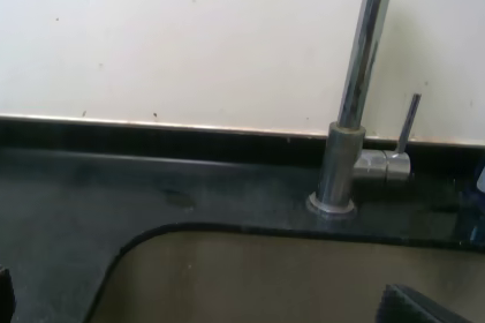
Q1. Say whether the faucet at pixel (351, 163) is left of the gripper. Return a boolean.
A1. False

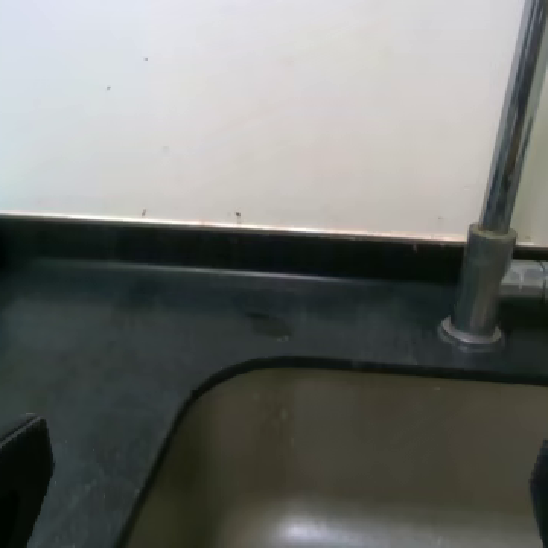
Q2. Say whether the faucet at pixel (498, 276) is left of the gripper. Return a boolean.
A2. False

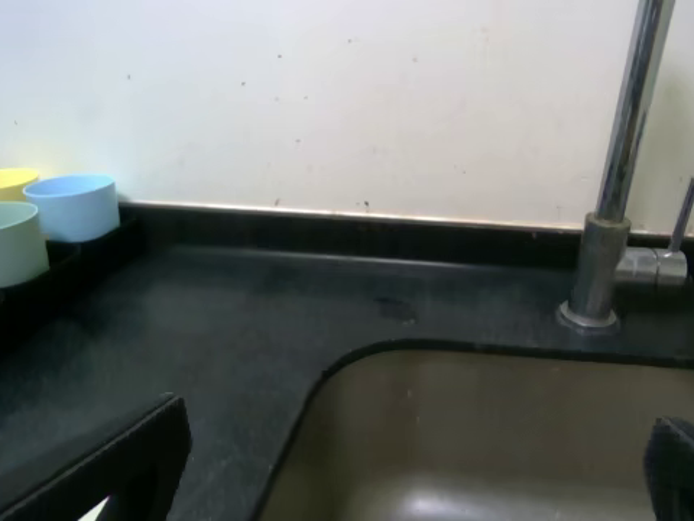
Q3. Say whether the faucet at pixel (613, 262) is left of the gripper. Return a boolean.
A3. False

